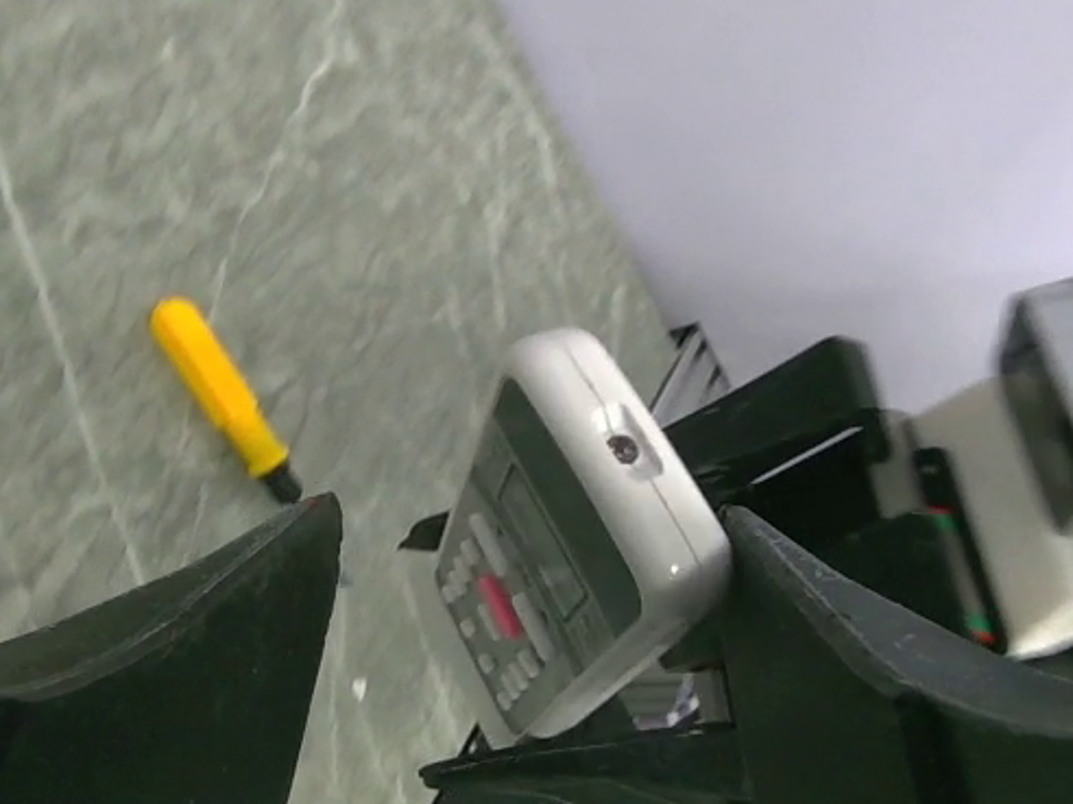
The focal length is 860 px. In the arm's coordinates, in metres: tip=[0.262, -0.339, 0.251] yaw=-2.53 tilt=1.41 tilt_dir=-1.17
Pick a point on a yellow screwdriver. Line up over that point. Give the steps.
Yellow screwdriver: pixel (182, 332)
Spot straight below the gripper: (525, 520)
Gap right in the image ≈ 0.032 m (measured parallel to the ground, though from here the point appears left of the landing spot)
Gap up in the image ≈ 0.130 m
Image right, in the arm's axes = (cos(yaw), sin(yaw)) = (cos(-2.53), sin(-2.53)) = (-0.819, -0.574)
Image up, in the arm's axes = (-sin(yaw), cos(yaw)) = (0.574, -0.819)
Move = gap right × image right + gap up × image up = 0.032 × (-0.819, -0.574) + 0.130 × (0.574, -0.819) = (0.048, -0.125) m
Goal = tip + move = (0.262, -0.339) + (0.048, -0.125) = (0.310, -0.464) m
Length of the move = √(0.048² + (-0.125)²) = 0.134 m
Lined up before the move (within 0.02 m)? 0.134 ≥ 0.02, so no
